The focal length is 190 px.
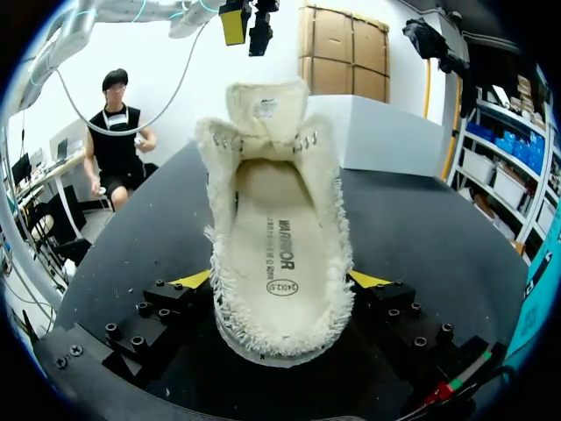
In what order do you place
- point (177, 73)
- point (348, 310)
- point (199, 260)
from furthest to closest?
point (177, 73) > point (199, 260) > point (348, 310)

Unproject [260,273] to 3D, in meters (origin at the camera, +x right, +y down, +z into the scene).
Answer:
(-0.012, 0.039, 0.107)

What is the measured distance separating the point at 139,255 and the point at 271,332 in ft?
0.449

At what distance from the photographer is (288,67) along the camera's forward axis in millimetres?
1138

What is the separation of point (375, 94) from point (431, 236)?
1573mm

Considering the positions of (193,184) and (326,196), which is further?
(193,184)

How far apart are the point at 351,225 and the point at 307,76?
4.452 feet

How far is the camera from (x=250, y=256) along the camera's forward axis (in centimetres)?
11.6

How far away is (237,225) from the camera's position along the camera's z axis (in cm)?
13.3

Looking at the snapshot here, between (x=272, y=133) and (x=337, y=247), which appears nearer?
(x=337, y=247)

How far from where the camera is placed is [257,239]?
0.421 ft

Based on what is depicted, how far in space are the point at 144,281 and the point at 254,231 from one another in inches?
3.93

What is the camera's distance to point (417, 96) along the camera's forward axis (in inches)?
37.55

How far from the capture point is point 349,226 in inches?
7.28

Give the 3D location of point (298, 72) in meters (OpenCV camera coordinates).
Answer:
(0.134, -1.059, 1.161)

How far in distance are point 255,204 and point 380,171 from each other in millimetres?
308

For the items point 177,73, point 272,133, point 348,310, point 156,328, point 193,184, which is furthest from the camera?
point 177,73

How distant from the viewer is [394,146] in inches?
12.54

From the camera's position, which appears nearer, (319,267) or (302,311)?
(302,311)

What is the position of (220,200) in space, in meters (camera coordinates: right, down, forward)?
(-0.035, -0.005, 0.105)

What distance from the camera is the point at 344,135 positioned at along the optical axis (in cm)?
31.8

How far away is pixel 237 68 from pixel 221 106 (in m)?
0.336

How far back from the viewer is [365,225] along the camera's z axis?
187mm
